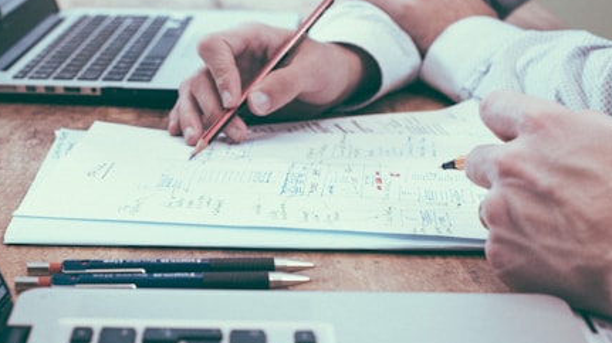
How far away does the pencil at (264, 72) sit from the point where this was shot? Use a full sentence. The distance from the camera to the pencil at (264, 72) is 0.733m.
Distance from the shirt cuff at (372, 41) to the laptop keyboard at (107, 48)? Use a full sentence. Measured in 3D, the distance from the laptop keyboard at (107, 48) to the shirt cuff at (372, 41) is 0.203m.
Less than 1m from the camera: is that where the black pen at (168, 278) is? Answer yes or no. Yes.
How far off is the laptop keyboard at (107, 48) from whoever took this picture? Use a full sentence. From the viewpoint of this photo, the laptop keyboard at (107, 48) is 0.880m away.
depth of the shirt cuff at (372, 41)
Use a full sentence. The range from the camera to the shirt cuff at (372, 41) is 0.809m.
